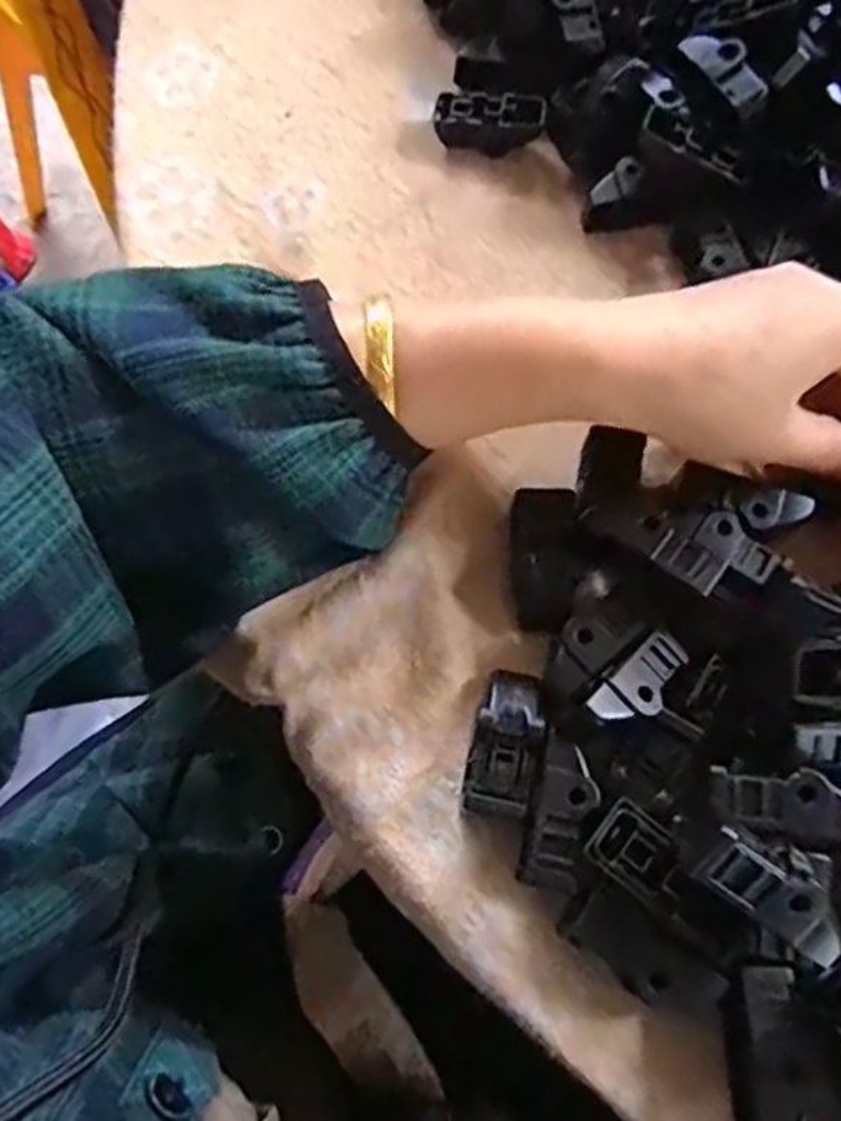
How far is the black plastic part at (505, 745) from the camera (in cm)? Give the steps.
Edges: (523, 674), (490, 816)
Real size ~ 4.8 cm
Apparent size = sqrt((523 - 490)**2 + (816 - 674)**2) = 146 px
Focal length ~ 850 px
Depth = focal length * real size / apparent size = 850 * 4.8 / 146 = 27.9 cm
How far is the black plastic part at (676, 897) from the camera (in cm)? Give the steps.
Edges: (606, 812), (747, 952)
Real size ~ 5.9 cm
Apparent size = sqrt((747 - 606)**2 + (952 - 812)**2) = 199 px
Depth = focal length * real size / apparent size = 850 * 5.9 / 199 = 25.2 cm
